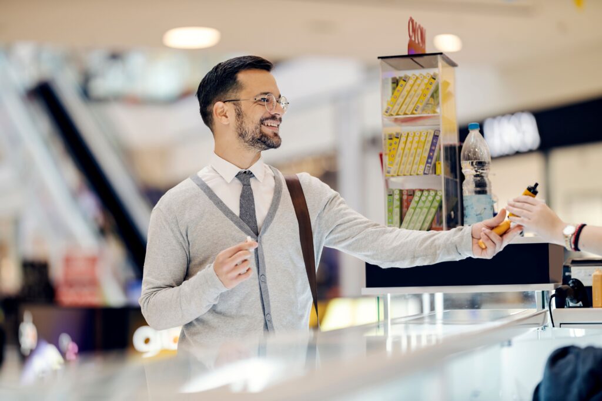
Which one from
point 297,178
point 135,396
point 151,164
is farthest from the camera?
point 151,164

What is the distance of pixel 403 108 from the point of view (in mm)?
2982

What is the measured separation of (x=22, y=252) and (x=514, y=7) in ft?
27.0

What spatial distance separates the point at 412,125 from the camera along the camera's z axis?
3.00 meters

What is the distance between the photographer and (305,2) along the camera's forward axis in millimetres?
6656

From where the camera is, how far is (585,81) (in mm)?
8227

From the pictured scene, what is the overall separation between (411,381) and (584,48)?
779 centimetres

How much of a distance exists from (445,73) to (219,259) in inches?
53.6

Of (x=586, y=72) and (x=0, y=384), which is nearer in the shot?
(x=0, y=384)

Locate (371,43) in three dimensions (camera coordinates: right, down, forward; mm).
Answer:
(729, -1615, 7887)

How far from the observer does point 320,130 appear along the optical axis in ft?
37.3

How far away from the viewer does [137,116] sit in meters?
13.5

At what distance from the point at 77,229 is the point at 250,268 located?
342 inches

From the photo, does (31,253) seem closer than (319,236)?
No

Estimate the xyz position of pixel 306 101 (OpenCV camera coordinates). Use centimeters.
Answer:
(8, -149, 1148)

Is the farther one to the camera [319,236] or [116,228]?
[116,228]

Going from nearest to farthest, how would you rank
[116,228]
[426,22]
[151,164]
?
[426,22], [116,228], [151,164]

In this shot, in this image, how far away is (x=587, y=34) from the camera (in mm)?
7801

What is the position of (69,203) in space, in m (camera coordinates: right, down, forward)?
(-3.18, 0.04, 10.52)

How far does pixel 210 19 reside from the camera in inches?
274

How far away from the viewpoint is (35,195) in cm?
1095

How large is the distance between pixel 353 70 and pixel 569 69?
3236mm

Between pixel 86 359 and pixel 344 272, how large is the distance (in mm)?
10099
